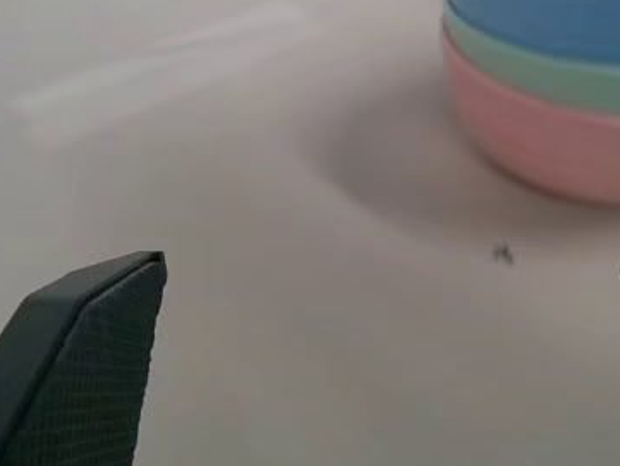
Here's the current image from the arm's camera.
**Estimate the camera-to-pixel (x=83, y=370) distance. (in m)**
The range from the camera to pixel (x=83, y=370) is 0.073 meters.

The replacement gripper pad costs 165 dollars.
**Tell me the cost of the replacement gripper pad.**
The replacement gripper pad costs 165 dollars.

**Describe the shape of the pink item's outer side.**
Its outer side is rounded and curves inward toward the bottom.

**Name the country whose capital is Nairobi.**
Kenya

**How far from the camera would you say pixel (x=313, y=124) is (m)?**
From the lens, pixel (x=313, y=124) is about 0.305 meters away.

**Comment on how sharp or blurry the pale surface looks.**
The pale surface looks soft and blurry, with little fine detail.

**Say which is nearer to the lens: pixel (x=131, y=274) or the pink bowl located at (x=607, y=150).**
Looking at pixel (x=131, y=274) and the pink bowl located at (x=607, y=150), the camera sits closer to pixel (x=131, y=274).

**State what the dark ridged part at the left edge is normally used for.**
It looks like a gripper finger, which is normally used for grasping and holding objects.

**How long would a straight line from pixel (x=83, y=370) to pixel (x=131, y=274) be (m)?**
Pixel (x=131, y=274) lies at a distance from pixel (x=83, y=370) of about 0.022 meters.

